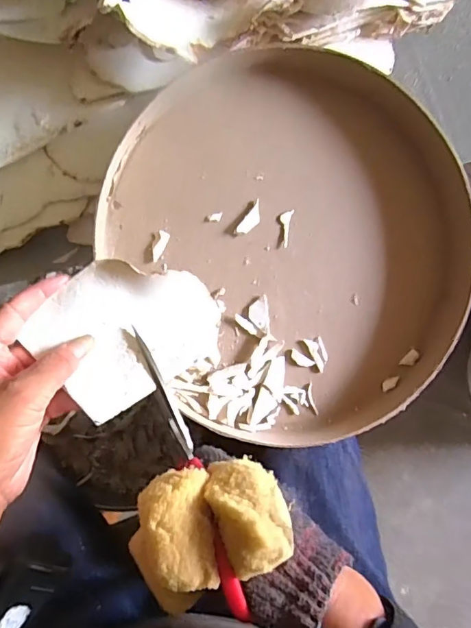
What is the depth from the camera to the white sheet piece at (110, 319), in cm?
32.7
